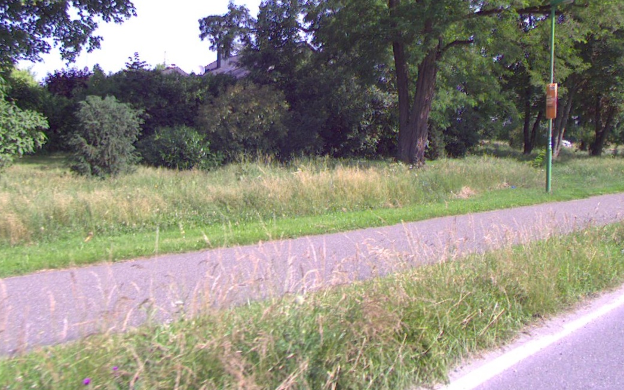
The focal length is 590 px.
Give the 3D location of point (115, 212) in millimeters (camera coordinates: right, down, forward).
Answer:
(-2858, 250, 8426)

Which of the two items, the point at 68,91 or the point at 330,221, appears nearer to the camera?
the point at 330,221

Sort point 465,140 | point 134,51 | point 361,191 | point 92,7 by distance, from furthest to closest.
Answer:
point 465,140, point 134,51, point 92,7, point 361,191

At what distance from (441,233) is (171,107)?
20627 millimetres

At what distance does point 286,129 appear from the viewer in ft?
74.1

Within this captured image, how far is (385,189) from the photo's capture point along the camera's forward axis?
41.5 feet

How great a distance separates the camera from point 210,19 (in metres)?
28.6

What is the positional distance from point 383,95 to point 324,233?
777 inches

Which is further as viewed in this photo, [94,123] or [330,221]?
[94,123]

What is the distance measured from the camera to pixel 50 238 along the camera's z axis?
24.6ft

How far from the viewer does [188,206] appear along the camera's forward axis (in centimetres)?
928

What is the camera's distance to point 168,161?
17.3m

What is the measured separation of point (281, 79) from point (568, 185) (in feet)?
48.4

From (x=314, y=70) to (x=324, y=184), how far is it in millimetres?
16648

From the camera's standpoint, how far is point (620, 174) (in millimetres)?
21901

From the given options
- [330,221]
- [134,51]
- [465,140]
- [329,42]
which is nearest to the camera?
[330,221]

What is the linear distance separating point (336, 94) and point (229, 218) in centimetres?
1781

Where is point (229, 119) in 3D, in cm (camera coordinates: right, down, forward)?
(-279, -245, 1973)

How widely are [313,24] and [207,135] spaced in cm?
1276

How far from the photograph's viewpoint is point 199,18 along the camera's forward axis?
2932 cm

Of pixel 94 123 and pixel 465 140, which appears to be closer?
pixel 94 123

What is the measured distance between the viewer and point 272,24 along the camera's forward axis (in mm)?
27797

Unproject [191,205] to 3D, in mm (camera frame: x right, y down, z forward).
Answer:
(-1923, 155, 9369)
